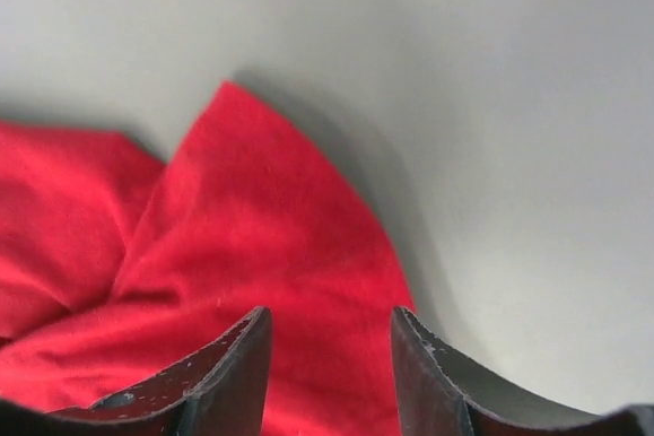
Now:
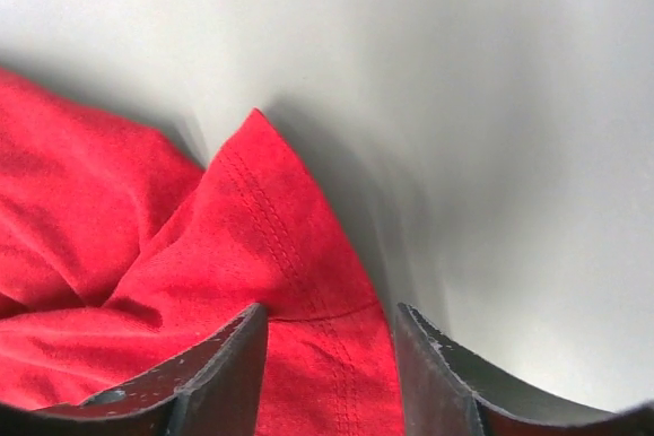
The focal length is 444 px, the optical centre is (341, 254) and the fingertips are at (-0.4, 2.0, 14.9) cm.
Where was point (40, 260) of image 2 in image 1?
[22, 285]
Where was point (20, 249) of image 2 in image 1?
out of view
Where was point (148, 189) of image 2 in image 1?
[117, 187]
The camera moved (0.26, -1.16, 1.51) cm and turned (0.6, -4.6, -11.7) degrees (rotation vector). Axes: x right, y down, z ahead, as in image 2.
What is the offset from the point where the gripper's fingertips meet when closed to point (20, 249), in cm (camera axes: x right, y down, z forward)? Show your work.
Same point in image 1: out of view, so can't triangulate
Depth by eye ≈ 20.0 cm
Right of the camera ≈ -14.6 cm
Down from the camera ≈ -0.3 cm
Offset = (right, down, depth) - fingertips = (-14.6, -0.3, 20.0) - (-0.4, 2.0, 14.9) = (-14.2, -2.3, 5.1) cm
Would closing now pinch that exact spot? no
